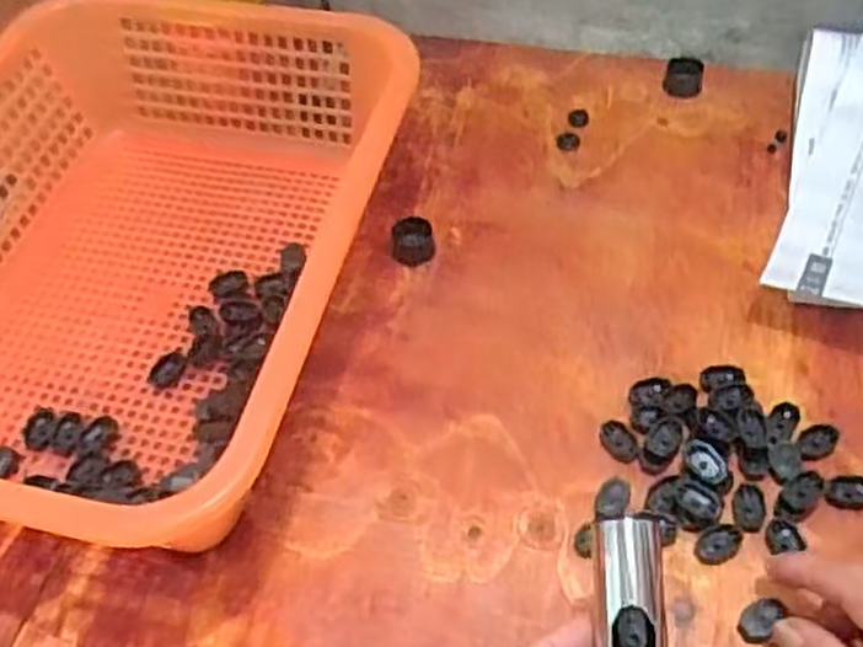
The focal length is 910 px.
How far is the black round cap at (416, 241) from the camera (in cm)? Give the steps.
Edge pixels: (413, 215), (413, 267)
Real span ≈ 3.1 cm
Span in the image = 267 − 215 = 52 px
Depth = focal length × real span ÷ span in the image = 910 × 3.1 ÷ 52 = 54.2 cm
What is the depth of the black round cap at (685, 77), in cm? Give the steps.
Edge pixels: (682, 56), (682, 98)
Real span ≈ 2.9 cm
Span in the image = 98 − 56 = 42 px
Depth = focal length × real span ÷ span in the image = 910 × 2.9 ÷ 42 = 62.8 cm
